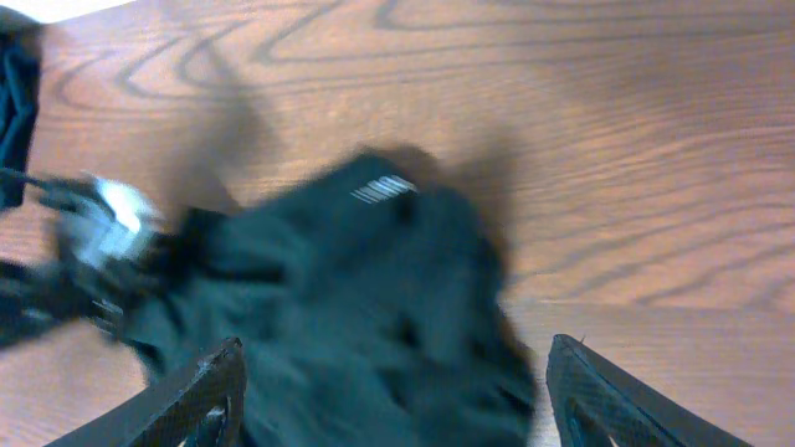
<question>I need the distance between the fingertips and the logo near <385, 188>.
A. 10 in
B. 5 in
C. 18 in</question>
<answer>A</answer>
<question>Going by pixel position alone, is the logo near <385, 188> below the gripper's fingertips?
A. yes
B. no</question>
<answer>B</answer>
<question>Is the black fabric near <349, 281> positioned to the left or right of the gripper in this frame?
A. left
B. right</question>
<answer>A</answer>
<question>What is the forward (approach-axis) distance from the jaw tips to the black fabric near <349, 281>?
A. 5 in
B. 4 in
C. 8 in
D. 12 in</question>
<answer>C</answer>
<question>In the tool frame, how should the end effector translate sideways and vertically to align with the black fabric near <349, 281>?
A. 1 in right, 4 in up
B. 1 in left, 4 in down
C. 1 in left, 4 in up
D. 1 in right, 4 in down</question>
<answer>B</answer>
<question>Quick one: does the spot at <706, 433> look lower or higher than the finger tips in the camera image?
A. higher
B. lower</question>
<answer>B</answer>
